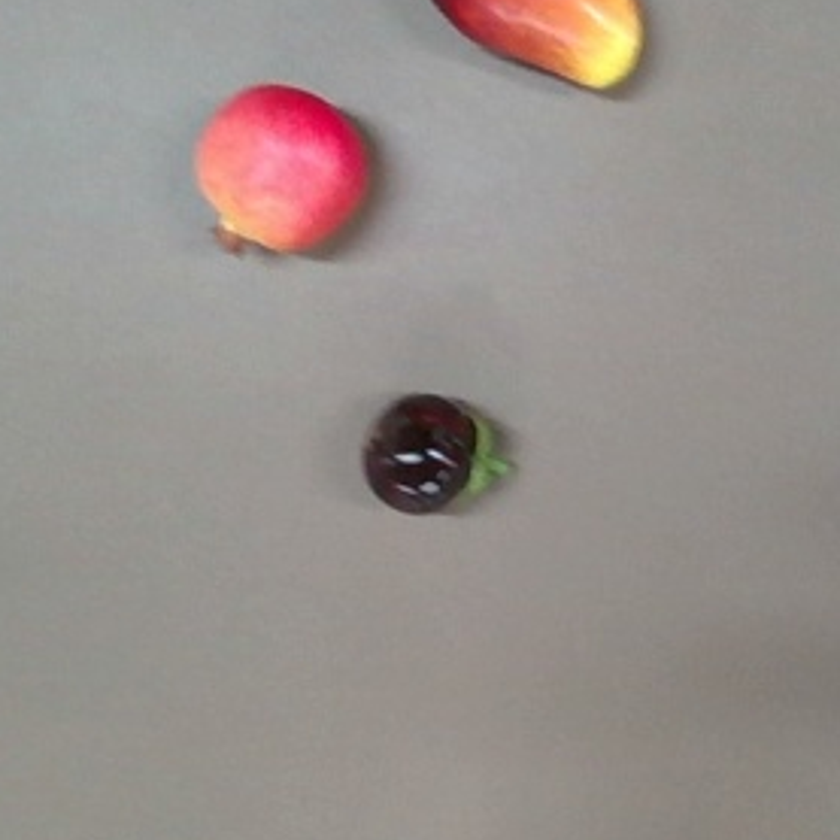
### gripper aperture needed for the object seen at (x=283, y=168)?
About 82 millimetres.

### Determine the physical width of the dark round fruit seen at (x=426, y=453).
About 69 millimetres.

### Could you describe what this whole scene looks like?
Three shiny, fruit-like items lie spread out on a plain grey surface. There is a pinkish-red round one at the upper left, a red and yellow elongated one cut off by the top edge, and a small dark round one with a green end near the middle. The lower part of the surface is empty.

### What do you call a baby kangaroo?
A joey

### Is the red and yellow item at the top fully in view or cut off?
Cut off by the top edge

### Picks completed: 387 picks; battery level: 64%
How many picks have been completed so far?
So far, 387 picks have been completed.

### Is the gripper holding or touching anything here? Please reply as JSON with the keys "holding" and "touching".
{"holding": null, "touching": null}

